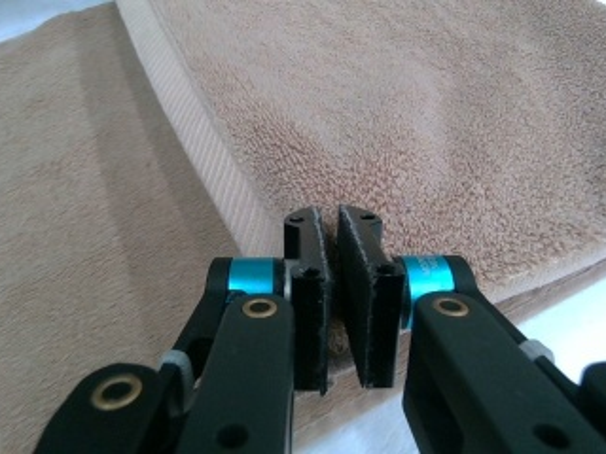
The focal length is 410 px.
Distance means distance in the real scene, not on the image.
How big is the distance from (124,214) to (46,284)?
1.96 inches

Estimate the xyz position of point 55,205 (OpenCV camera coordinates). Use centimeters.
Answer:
(-13.5, -1.2, 21.8)

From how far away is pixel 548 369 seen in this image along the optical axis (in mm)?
65

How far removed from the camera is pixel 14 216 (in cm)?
21.5

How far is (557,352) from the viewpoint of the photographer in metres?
0.169

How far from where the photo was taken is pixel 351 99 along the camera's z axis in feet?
0.654

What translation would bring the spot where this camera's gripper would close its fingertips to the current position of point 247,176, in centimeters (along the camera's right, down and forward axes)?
(-2.7, -2.9, 5.6)

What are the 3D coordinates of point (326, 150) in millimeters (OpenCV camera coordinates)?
(10, -33, 178)

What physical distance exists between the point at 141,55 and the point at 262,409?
22.0 centimetres

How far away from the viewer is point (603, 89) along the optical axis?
205mm

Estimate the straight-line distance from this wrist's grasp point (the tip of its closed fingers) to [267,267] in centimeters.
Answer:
2.8

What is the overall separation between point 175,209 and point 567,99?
202 millimetres

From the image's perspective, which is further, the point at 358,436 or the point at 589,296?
the point at 589,296

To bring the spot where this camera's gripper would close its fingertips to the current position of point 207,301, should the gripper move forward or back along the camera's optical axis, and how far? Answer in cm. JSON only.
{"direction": "back", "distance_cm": 3.2}

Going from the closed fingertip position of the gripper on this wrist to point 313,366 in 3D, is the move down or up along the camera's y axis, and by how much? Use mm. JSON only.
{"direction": "down", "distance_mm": 20}

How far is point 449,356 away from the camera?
0.061 meters

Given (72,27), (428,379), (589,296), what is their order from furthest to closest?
(72,27)
(589,296)
(428,379)

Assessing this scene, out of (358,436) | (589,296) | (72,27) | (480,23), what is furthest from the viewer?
(72,27)

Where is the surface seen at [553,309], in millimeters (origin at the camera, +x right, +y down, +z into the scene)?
(107, 35, 179)

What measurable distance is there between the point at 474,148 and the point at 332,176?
66 millimetres

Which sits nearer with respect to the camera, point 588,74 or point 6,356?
point 6,356

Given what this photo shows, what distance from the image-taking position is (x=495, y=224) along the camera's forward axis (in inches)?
6.31

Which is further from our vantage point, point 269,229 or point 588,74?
point 588,74

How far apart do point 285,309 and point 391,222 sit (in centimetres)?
9.7

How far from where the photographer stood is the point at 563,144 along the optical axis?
0.187 m

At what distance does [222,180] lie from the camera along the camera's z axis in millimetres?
171

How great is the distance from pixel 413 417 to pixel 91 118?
0.257 meters
